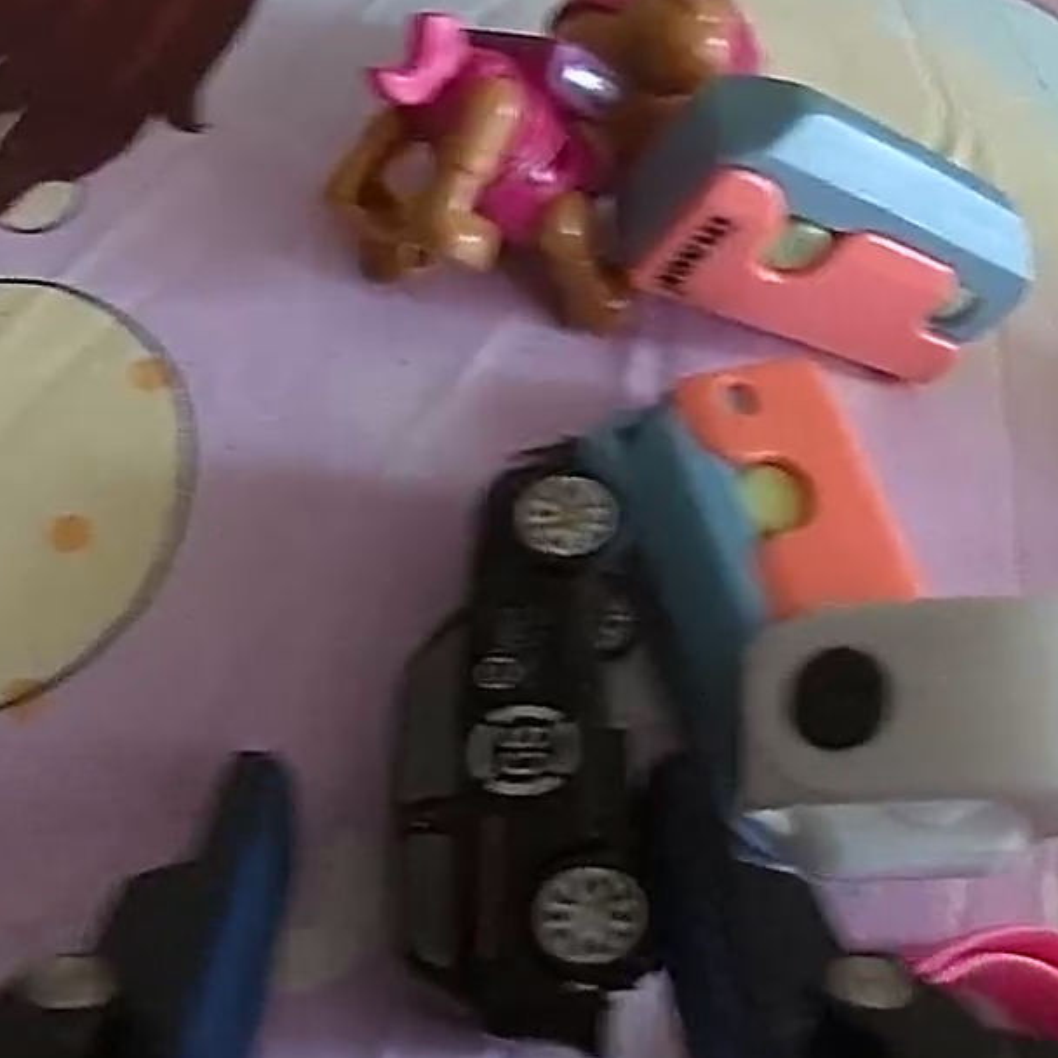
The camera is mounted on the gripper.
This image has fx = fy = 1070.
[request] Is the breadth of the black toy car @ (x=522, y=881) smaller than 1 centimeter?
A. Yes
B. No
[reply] B. No
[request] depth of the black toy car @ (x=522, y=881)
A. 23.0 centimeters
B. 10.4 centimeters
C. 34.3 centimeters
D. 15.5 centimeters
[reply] B. 10.4 centimeters
